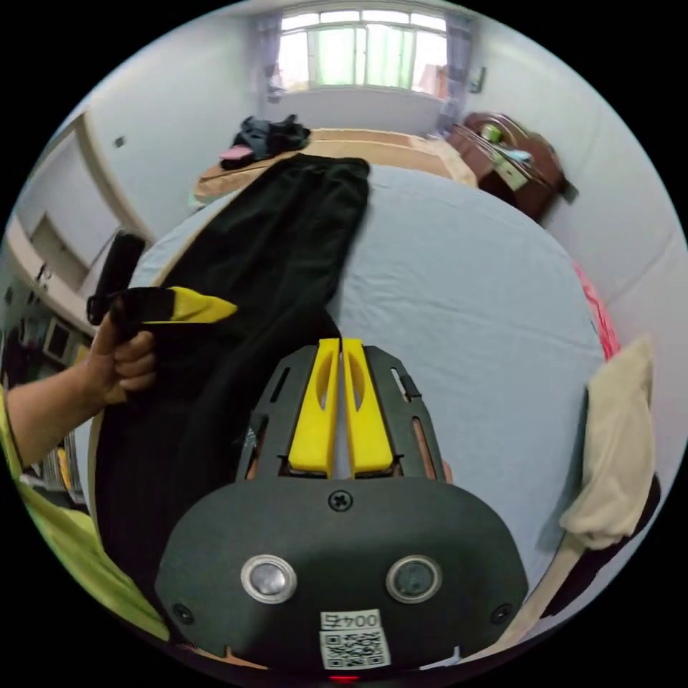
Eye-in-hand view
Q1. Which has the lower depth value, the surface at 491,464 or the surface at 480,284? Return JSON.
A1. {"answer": "surface at 491,464"}

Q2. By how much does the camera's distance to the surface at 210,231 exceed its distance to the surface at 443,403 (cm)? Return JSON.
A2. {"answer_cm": 8.6}

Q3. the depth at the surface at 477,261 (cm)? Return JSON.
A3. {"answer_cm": 36.5}

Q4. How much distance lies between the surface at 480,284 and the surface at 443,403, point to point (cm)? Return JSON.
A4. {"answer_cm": 25.6}

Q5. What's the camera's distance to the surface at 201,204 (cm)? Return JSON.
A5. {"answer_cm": 166.2}

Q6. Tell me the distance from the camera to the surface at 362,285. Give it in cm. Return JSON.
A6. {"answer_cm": 33.9}

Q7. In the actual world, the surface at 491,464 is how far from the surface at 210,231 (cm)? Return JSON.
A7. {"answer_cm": 69.4}

